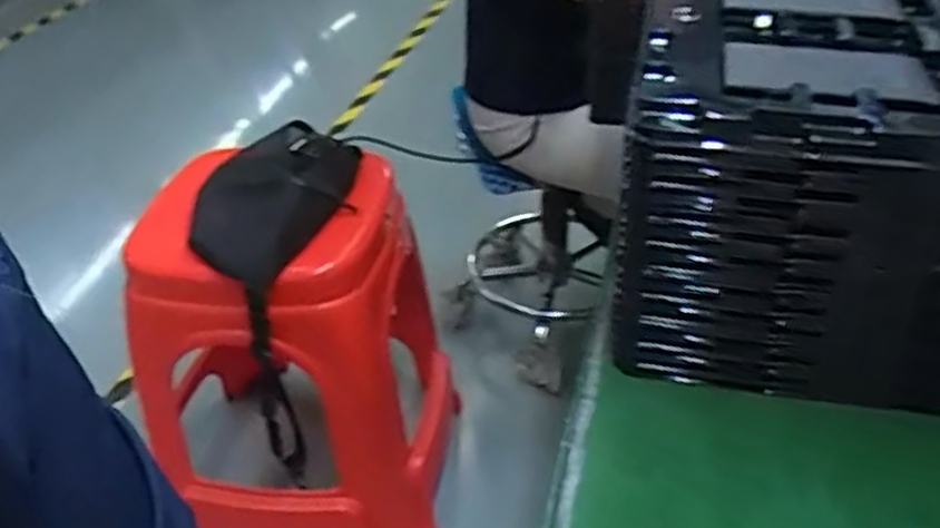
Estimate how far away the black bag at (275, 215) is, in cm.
102.3
